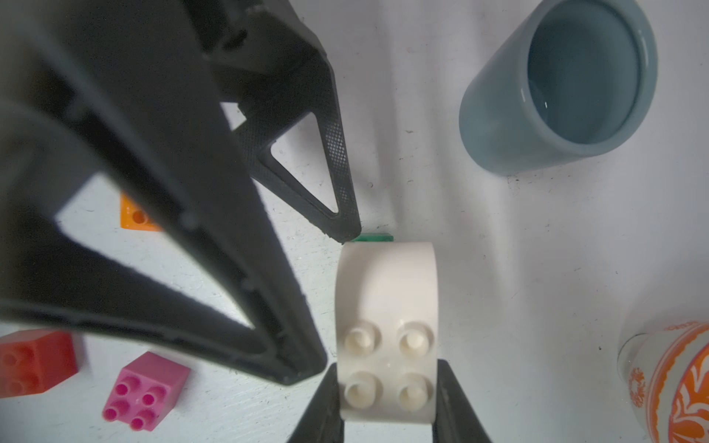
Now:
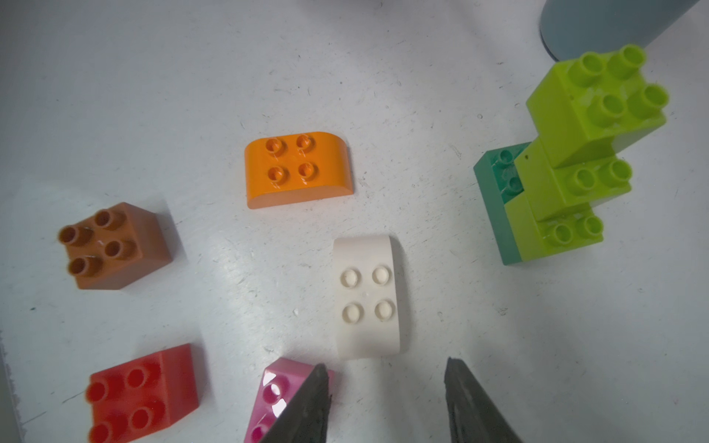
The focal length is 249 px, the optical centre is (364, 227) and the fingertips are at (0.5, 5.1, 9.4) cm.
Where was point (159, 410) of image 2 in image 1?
[34, 381]
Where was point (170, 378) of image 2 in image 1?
[44, 358]
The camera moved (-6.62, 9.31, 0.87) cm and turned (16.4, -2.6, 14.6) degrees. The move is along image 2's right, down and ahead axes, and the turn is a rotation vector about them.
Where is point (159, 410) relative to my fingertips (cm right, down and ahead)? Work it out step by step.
In image 1: (34, 381)
Lens distortion: small
Corrected for the turn = (34, 381) rotated by (-16.4, 2.6, -14.6) degrees = (34, 599)
Parallax in y = 599 - 410 = 189 px
Pixels from centre = 599 - 227 = 372 px
Depth = (focal length × move down - pixels from centre × move ahead) / parallax = (249 × 9.31 - 372 × 0.87) / 189 = (2318.19 - 323.64) / 189 = 1994.55 / 189 = 10.6 cm
Right of the camera ≈ -8.8 cm
Down from the camera ≈ 7.3 cm
Offset = (right, down, depth) - fingertips = (-8.8, 7.3, 10.6) - (0.5, 5.1, 9.4) = (-9.3, 2.2, 1.2) cm
Between the fingers? no
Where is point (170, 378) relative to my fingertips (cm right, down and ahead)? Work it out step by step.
In image 1: (44, 358)
Lens distortion: small
Corrected for the turn = (44, 358) rotated by (-16.4, 2.6, -14.6) degrees = (49, 558)
Parallax in y = 558 - 378 = 180 px
Pixels from centre = 558 - 227 = 331 px
Depth = (focal length × move down - pixels from centre × move ahead) / parallax = (249 × 9.31 - 331 × 0.87) / 180 = (2318.19 - 287.97) / 180 = 2030.22 / 180 = 11.3 cm
Right of the camera ≈ -8.9 cm
Down from the camera ≈ 6.4 cm
Offset = (right, down, depth) - fingertips = (-8.9, 6.4, 11.3) - (0.5, 5.1, 9.4) = (-9.4, 1.3, 1.9) cm
Between the fingers? no
